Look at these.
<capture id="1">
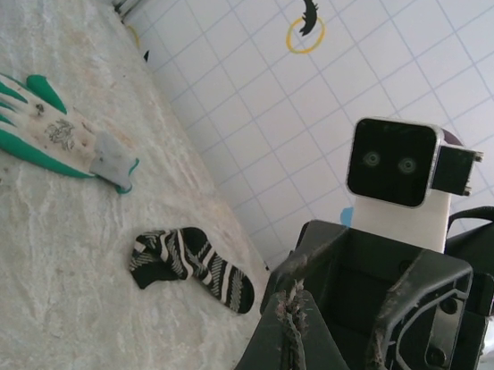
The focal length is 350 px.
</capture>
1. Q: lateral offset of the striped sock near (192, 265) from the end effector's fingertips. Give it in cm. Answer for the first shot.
left by 13.6 centimeters
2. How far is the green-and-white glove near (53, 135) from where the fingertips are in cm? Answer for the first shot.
42.5 centimeters
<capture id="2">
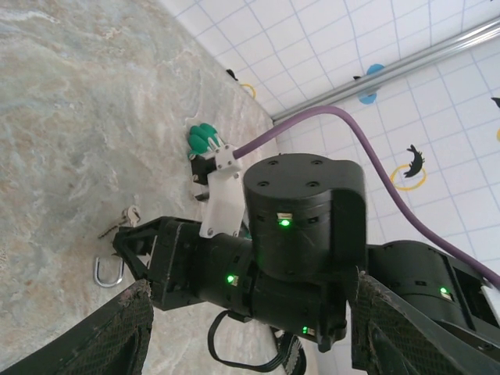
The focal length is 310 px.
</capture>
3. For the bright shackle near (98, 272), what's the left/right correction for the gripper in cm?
left by 14.6 centimeters
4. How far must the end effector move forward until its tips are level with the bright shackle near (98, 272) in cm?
15.0 centimeters
